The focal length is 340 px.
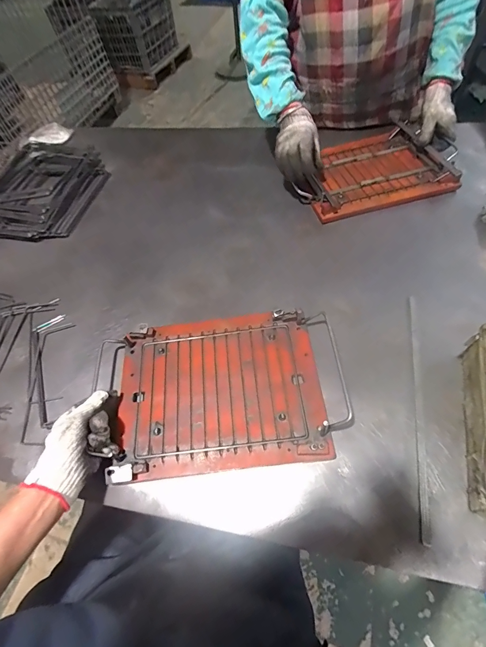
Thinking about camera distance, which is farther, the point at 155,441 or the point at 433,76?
the point at 433,76

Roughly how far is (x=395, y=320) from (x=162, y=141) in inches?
34.41

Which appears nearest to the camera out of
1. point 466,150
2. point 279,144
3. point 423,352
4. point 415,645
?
point 423,352

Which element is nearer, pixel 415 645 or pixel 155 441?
pixel 155 441

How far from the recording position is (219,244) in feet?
2.221

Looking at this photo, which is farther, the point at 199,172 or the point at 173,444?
the point at 199,172

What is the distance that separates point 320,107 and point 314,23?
6.89 inches

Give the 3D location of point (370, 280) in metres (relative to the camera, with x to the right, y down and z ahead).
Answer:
(0.230, -0.077, 0.617)

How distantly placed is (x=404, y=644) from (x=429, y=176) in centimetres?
112.8

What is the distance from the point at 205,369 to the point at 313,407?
0.574ft

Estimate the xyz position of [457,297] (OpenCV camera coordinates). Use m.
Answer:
(0.363, -0.044, 0.577)

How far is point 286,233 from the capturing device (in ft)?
2.289

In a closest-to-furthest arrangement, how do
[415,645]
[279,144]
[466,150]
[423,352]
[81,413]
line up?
[81,413] < [423,352] < [279,144] < [466,150] < [415,645]

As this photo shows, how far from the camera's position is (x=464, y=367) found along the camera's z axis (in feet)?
1.666

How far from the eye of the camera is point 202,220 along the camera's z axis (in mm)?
713

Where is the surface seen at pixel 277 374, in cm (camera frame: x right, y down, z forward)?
(5.3, 7.9, 52.2)

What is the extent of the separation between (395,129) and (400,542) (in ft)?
2.815

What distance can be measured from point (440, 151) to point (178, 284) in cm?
63.9

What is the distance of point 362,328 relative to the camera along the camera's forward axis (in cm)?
55.8

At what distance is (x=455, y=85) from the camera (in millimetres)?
740

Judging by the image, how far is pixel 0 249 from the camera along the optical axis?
79.7 cm

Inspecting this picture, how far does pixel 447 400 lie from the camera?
484mm

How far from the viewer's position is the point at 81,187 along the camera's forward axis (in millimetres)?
856
